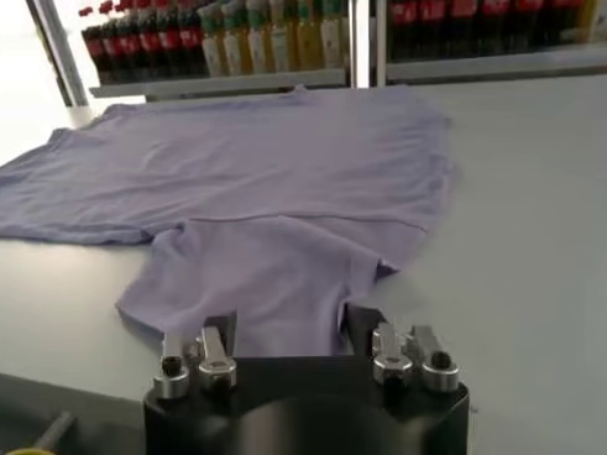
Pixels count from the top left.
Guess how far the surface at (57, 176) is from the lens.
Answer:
Roughly 49.0 centimetres from the viewpoint.
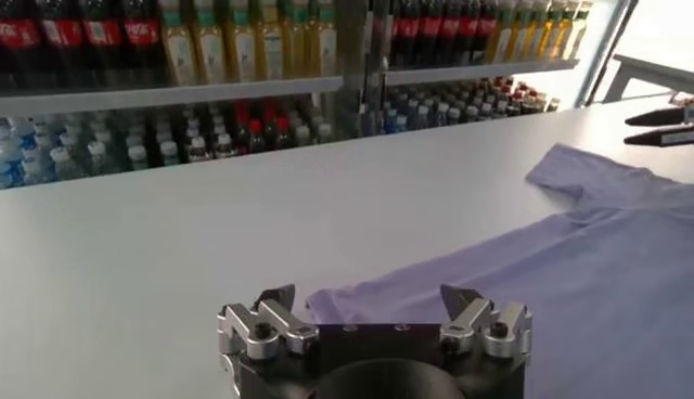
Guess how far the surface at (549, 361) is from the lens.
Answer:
Roughly 25.3 centimetres from the viewpoint.
